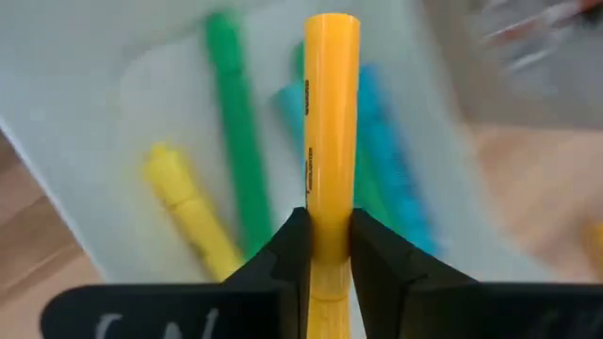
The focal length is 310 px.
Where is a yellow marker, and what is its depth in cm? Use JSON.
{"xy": [332, 28], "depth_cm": 9.0}
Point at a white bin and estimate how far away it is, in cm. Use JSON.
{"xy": [107, 76], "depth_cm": 14.4}
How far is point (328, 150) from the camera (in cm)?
9.4
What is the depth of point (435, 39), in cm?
16.4
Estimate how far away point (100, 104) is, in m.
0.144
